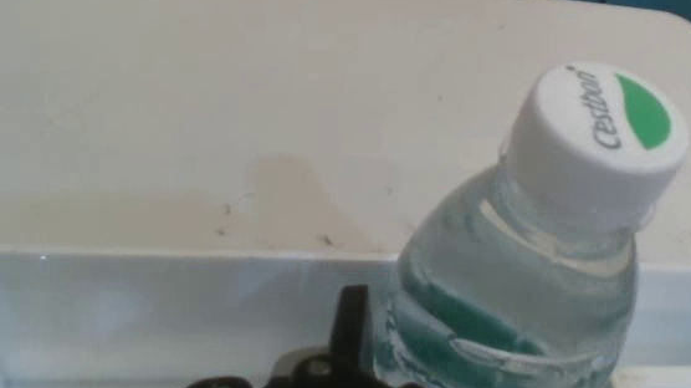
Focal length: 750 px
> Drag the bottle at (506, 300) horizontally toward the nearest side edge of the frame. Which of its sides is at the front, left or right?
Right
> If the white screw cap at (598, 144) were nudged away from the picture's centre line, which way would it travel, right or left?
Right
